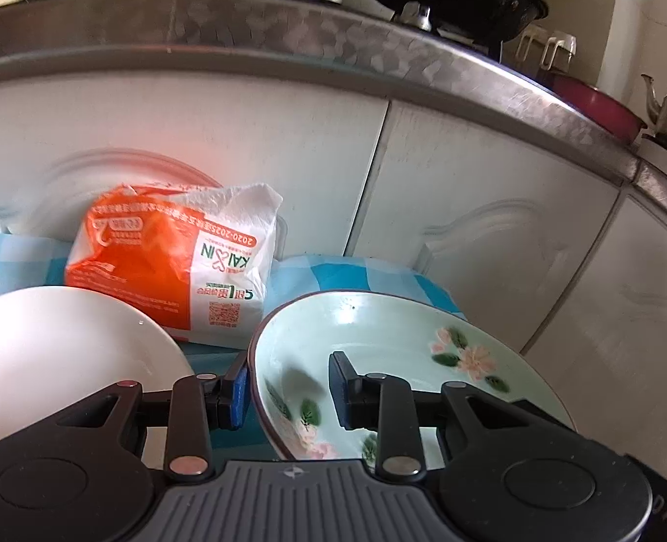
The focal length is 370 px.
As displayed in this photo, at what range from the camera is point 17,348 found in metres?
0.14

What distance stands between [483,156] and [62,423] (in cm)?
31.9

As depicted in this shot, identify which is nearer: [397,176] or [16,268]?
[16,268]

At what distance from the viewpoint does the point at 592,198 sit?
35.8 centimetres

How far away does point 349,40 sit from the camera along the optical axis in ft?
0.58

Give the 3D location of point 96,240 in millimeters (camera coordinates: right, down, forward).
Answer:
(-136, -18, 177)

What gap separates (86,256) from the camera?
0.571 ft

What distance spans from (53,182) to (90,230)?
6.5 cm

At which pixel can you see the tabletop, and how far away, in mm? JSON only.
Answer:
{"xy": [342, 273], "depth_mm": 286}

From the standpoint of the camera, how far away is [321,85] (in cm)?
21.3

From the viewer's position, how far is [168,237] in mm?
185

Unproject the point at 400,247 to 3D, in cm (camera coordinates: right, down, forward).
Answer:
(6.0, -2.1, 31.9)

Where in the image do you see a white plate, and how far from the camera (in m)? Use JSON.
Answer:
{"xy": [38, 354], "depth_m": 0.143}

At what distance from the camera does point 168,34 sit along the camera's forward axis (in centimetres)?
15.8

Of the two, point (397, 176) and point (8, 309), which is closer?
point (8, 309)

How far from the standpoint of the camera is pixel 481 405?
0.09 m

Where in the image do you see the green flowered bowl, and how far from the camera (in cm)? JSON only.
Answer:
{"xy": [391, 344], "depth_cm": 19.5}

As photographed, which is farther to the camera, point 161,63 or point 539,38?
point 539,38

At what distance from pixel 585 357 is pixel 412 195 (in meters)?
0.38

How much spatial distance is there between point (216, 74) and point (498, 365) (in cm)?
24.1

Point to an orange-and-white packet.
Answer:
[171, 261]
